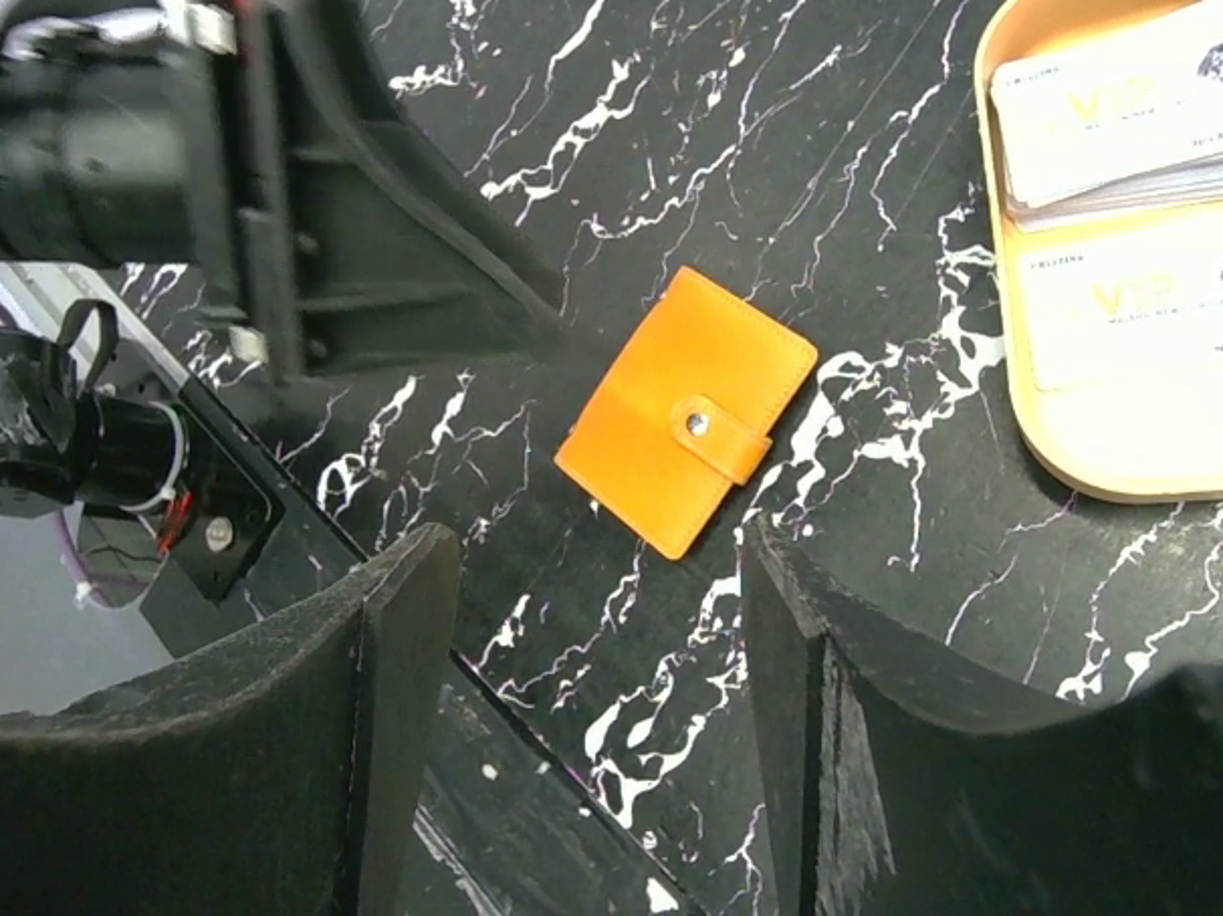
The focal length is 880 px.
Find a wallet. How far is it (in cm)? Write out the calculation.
Pixel: (664, 446)
Edges: (618, 517), (755, 310)
Span in the image = sqrt((755 - 618)^2 + (517 - 310)^2) = 248 px
True span: about 10.4 cm
Distance from the camera = focal length * true span / span in the image = 880 * 10.4 / 248 = 36.9 cm
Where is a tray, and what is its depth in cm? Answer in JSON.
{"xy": [1217, 430], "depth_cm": 29.2}
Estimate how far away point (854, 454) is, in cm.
35.0
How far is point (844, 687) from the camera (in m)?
0.08
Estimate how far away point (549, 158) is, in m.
0.44
